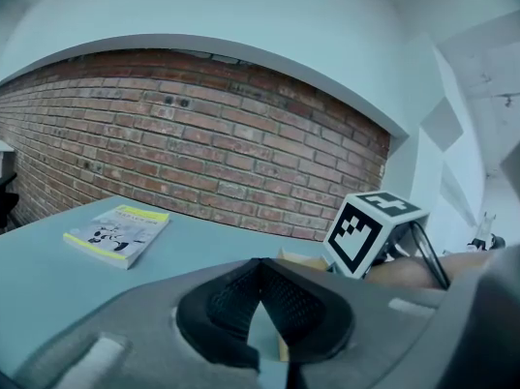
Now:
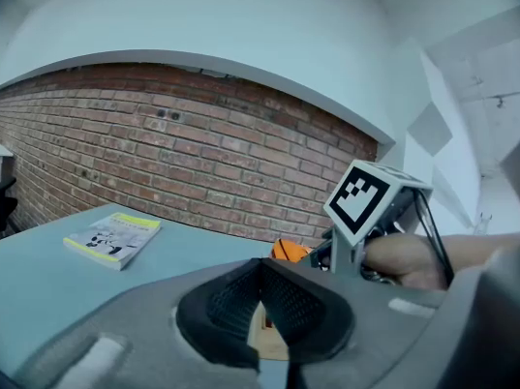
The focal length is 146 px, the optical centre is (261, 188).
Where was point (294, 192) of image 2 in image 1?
[309, 183]
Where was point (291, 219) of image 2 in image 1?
[305, 212]
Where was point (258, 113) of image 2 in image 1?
[271, 101]
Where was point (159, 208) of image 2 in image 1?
[167, 200]
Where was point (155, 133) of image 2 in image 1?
[162, 120]
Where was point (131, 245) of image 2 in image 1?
[138, 240]
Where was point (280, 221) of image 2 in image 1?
[293, 213]
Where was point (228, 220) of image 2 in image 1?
[240, 212]
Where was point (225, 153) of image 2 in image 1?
[237, 142]
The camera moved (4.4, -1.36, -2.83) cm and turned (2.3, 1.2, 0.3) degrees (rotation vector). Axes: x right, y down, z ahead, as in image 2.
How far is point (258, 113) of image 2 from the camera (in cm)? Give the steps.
Match in image 1: (271, 101)
Lens distortion: too large to triangulate
Depth by eye ≈ 60.1 cm
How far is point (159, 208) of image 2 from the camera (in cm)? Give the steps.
Match in image 1: (167, 200)
Lens distortion: too large to triangulate
Depth by eye ≈ 55.9 cm
